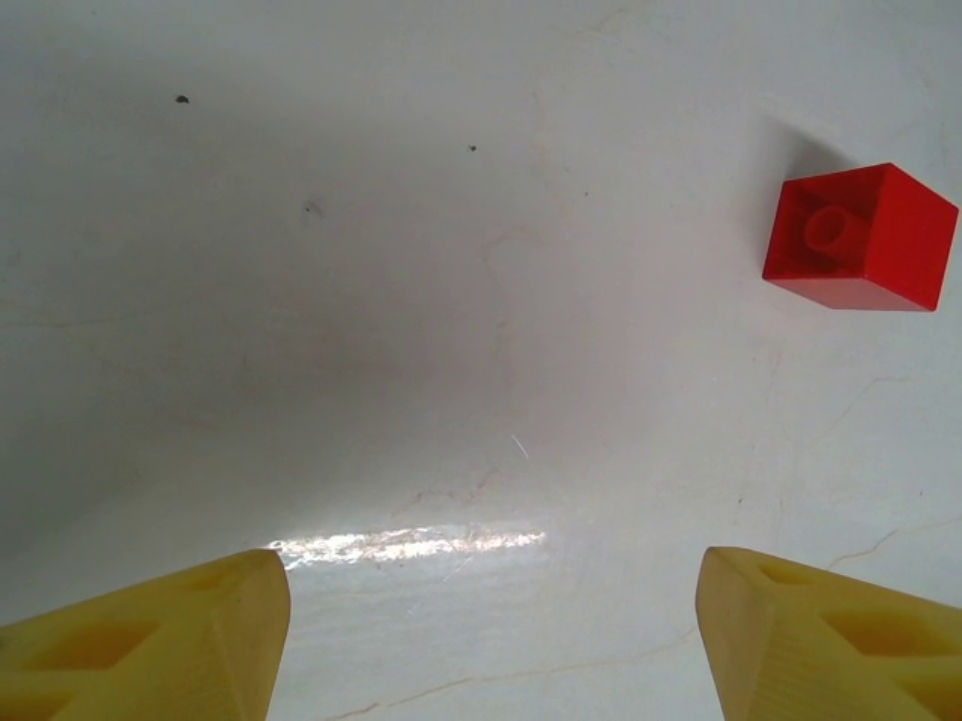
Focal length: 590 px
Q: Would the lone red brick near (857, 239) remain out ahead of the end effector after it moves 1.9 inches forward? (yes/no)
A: Yes
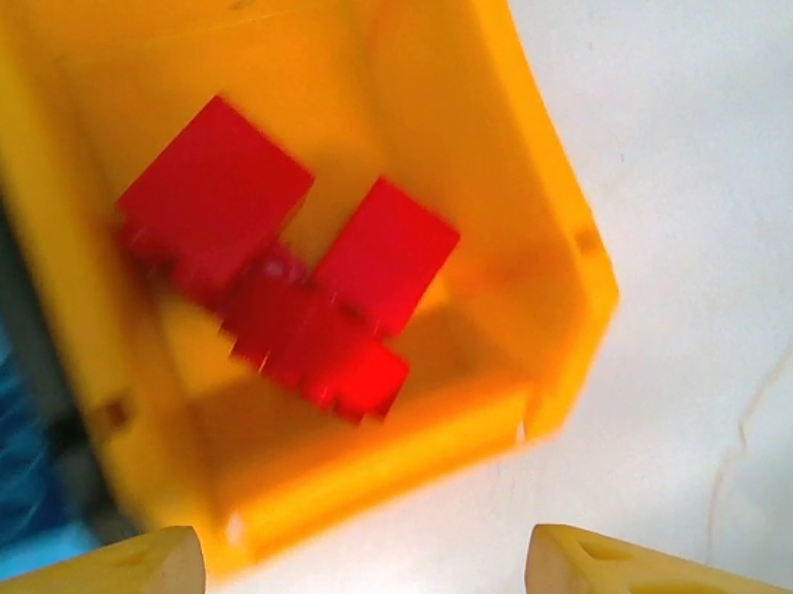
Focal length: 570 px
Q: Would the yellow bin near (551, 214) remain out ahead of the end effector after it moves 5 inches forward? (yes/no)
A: No
